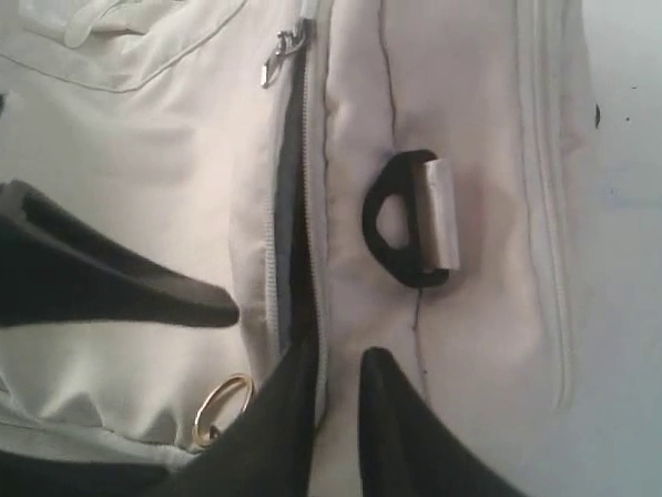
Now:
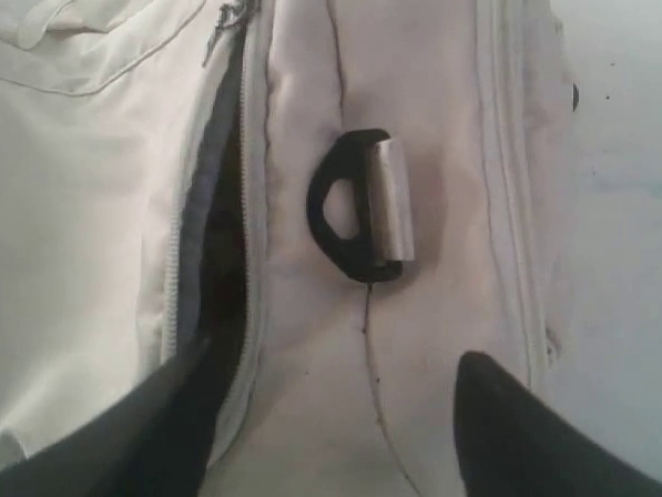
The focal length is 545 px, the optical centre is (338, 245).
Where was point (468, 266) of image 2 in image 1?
[507, 274]
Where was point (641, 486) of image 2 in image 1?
on the gripper
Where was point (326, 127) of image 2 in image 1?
[379, 147]
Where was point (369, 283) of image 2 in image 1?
[419, 287]
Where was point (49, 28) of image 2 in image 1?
[94, 29]
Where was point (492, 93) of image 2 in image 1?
[534, 118]
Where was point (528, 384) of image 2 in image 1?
[559, 380]
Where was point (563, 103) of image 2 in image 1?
[596, 126]
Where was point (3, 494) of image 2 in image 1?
on the gripper
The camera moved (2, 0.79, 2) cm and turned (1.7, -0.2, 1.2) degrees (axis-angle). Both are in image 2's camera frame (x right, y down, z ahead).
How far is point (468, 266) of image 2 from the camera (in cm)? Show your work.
Same point in image 1: (507, 274)
Lens distortion: small
Without the rotation = (507, 274) rotated by (-1.7, 0.2, -1.2) degrees = (510, 287)
Shift in x = 510 - 468 = 42 px
Pixels from centre = 510 - 338 = 172 px
Depth = (focal length * move right - pixels from centre * move ahead) / shift = (545 * 2 - 172 * 2) / 42 = (1090 - 344) / 42 = 746 / 42 = 17.8 cm
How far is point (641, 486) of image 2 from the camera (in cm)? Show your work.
Same point in image 1: it moves with the camera, so can't triangulate
Depth by eye ≈ 7.2 cm
